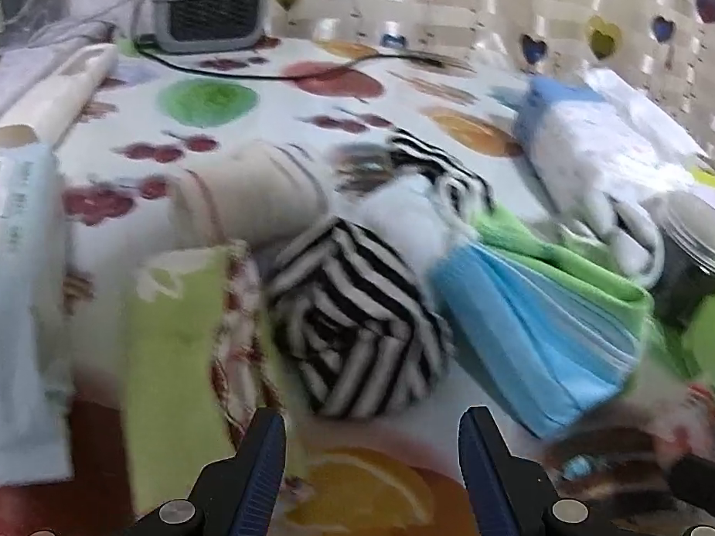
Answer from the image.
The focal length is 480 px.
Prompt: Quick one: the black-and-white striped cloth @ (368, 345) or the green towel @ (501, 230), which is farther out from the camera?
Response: Looks like the green towel.

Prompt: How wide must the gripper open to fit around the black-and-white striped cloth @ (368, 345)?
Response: That'd be about 5.6 centimetres.

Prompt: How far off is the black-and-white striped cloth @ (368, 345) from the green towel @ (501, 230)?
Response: About 8.2 centimetres, straight-line.

